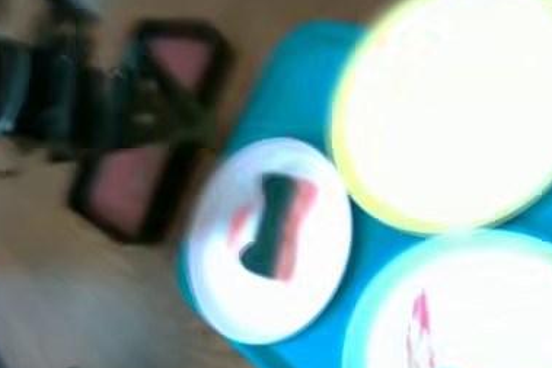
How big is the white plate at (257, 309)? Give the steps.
Real size ≈ 18.3 cm
Opposite edges: (236, 341), (302, 143)
Apparent size = sqrt((302 - 236)^2 + (341 - 143)^2) = 209 px
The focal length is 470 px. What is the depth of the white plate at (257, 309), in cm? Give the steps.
Distance = focal length * real size / apparent size = 470 * 18.3 / 209 = 41.2 cm
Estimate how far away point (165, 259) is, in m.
0.52
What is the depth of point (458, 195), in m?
0.33
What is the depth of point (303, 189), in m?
0.41
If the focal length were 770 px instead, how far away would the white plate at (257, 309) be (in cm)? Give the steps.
Distance = focal length * real size / apparent size = 770 * 18.3 / 209 = 67.4 cm
